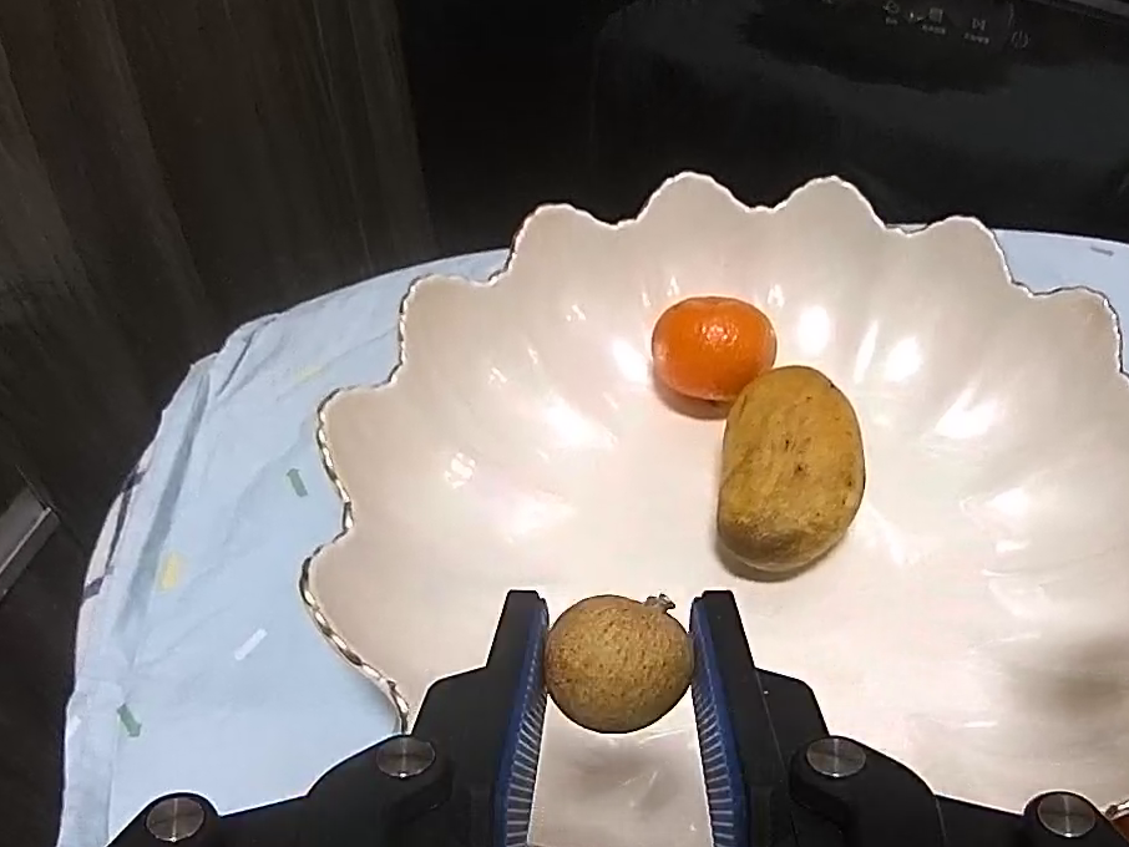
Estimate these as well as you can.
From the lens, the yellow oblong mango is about 237 mm away.
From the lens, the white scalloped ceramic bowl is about 264 mm away.
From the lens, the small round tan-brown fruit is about 105 mm away.
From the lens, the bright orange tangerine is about 274 mm away.
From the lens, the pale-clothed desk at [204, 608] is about 239 mm away.
